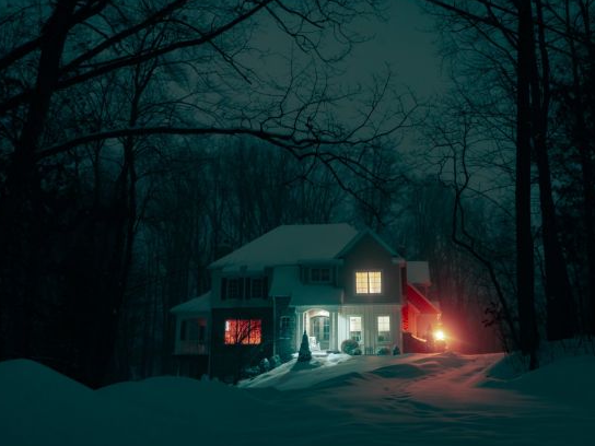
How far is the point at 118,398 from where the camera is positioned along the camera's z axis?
5.45 m

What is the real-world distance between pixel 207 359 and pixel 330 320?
8.10 m

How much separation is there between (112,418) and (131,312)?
135 ft

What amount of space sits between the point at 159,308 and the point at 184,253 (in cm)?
1169

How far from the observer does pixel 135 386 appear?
20.6 feet

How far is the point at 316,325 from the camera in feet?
92.8

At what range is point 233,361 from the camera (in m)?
29.6

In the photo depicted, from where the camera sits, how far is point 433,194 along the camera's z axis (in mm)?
43739

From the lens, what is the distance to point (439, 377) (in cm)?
1271

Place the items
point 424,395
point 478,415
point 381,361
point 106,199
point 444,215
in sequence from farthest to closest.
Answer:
point 444,215 → point 106,199 → point 381,361 → point 424,395 → point 478,415

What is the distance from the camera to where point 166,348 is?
39.3 metres

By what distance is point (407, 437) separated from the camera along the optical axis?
5026 mm

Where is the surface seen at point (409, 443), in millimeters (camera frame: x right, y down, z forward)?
(976, 1918, 4779)

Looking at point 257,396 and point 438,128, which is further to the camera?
point 438,128

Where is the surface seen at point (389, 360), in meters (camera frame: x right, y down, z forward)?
(3.19, 4.74, 18.92)

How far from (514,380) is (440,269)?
34.5 metres

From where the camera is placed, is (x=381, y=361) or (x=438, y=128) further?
(x=381, y=361)

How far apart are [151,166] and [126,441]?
1687cm

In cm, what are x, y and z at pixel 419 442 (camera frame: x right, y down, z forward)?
(107, 192, 481)

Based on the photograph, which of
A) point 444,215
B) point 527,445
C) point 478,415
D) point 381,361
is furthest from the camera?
point 444,215

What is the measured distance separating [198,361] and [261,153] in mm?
16229

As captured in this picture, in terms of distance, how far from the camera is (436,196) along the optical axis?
43.6 m

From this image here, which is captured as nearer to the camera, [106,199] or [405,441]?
[405,441]
